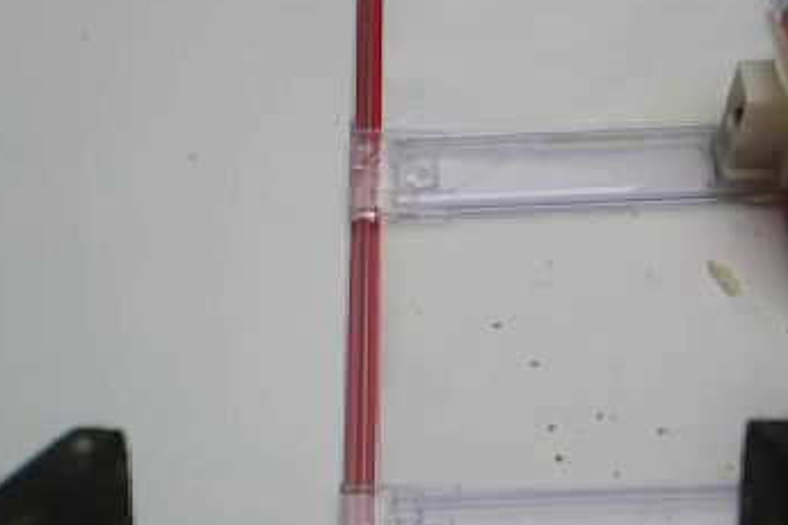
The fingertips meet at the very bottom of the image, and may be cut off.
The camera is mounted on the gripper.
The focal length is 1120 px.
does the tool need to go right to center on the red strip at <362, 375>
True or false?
false
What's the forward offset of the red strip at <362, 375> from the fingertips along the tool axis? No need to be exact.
22 centimeters
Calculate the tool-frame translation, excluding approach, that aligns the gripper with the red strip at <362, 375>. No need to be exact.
left 2 centimeters; down 10 centimeters
